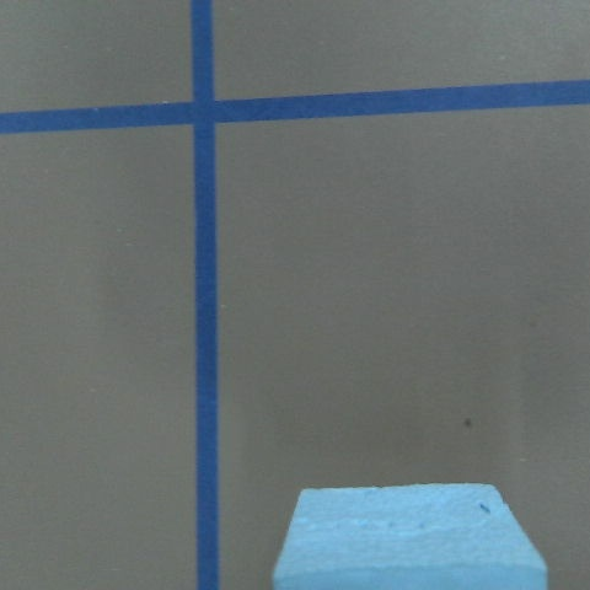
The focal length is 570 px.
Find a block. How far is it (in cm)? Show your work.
Location: (424, 535)
Opposite edges: (287, 536), (526, 536)
Size in pixels = 526 - 287 = 239 px
True size: about 5.6 cm
Distance = focal length * true size / size in pixels = 570 * 5.6 / 239 = 13.4 cm
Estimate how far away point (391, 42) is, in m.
0.24
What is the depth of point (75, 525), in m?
0.25
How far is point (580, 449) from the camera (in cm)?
22.7
